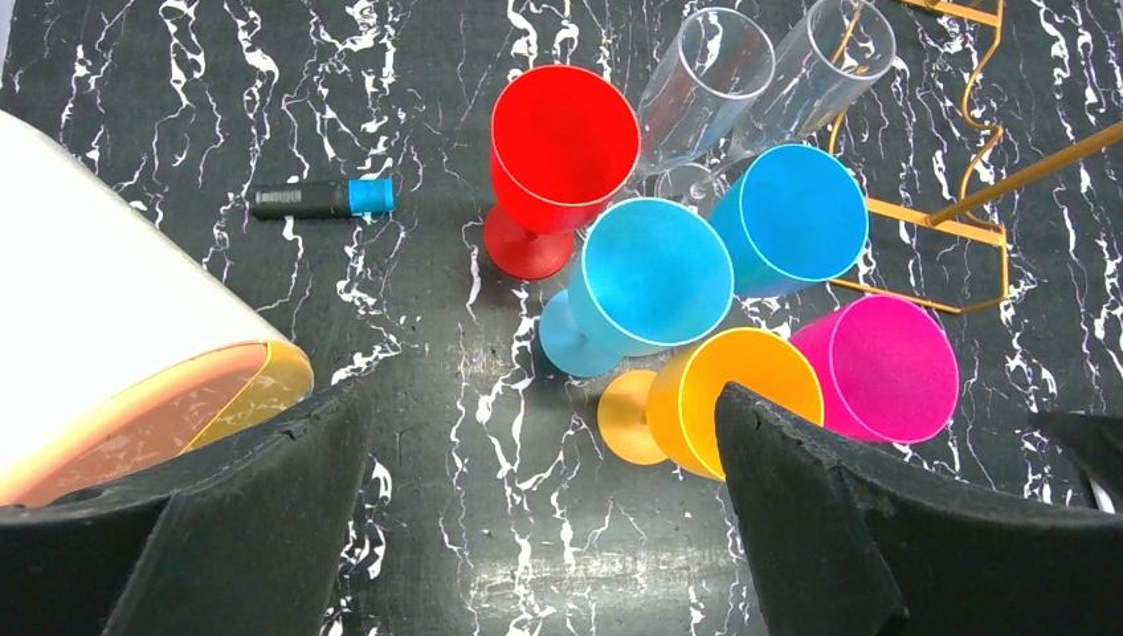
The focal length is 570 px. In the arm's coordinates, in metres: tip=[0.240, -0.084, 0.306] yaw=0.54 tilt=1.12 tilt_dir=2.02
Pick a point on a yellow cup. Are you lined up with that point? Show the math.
Yellow cup: at (657, 407)
Spot straight below the gripper: (472, 437)
Offset right in the image ≈ 0.093 m
Offset up in the image ≈ 0.013 m
Image right, in the arm's axes = (cos(yaw), sin(yaw)) = (cos(0.54), sin(0.54)) = (0.858, 0.514)
Image up, in the arm's axes = (-sin(yaw), cos(yaw)) = (-0.514, 0.858)
Move = offset right * image right + offset up * image up = 0.093 * (0.858, 0.514) + 0.013 * (-0.514, 0.858) = (0.073, 0.059) m
Goal = tip + move = (0.240, -0.084) + (0.073, 0.059) = (0.313, -0.025) m
Length of the move = sqrt(0.073^2 + 0.059^2) = 0.094 m
Lined up (within 0.02 m)? 0.094 >= 0.02, so no
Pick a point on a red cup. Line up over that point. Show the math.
Red cup: at (563, 115)
Spot straight below the gripper: (472, 437)
Offset right in the image ≈ 0.039 m
Offset up in the image ≈ 0.186 m
Image right, in the arm's axes = (cos(yaw), sin(yaw)) = (cos(0.54), sin(0.54)) = (0.858, 0.514)
Image up, in the arm's axes = (-sin(yaw), cos(yaw)) = (-0.514, 0.858)
Move = offset right * image right + offset up * image up = 0.039 * (0.858, 0.514) + 0.186 * (-0.514, 0.858) = (-0.062, 0.180) m
Goal = tip + move = (0.240, -0.084) + (-0.062, 0.180) = (0.178, 0.096) m
Length of the move = sqrt((-0.062)^2 + 0.180^2) = 0.190 m
Lined up already (within 0.02 m)? 0.190 >= 0.02, so no
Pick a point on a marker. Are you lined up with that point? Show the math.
Marker: at (360, 198)
Spot straight below the gripper: (472, 437)
Offset right in the image ≈ -0.092 m
Offset up in the image ≈ 0.177 m
Image right, in the arm's axes = (cos(yaw), sin(yaw)) = (cos(0.54), sin(0.54)) = (0.858, 0.514)
Image up, in the arm's axes = (-sin(yaw), cos(yaw)) = (-0.514, 0.858)
Move = offset right * image right + offset up * image up = -0.092 * (0.858, 0.514) + 0.177 * (-0.514, 0.858) = (-0.170, 0.105) m
Goal = tip + move = (0.240, -0.084) + (-0.170, 0.105) = (0.070, 0.021) m
Length of the move = sqrt((-0.170)^2 + 0.105^2) = 0.200 m
Lined up (within 0.02 m)? 0.200 >= 0.02, so no
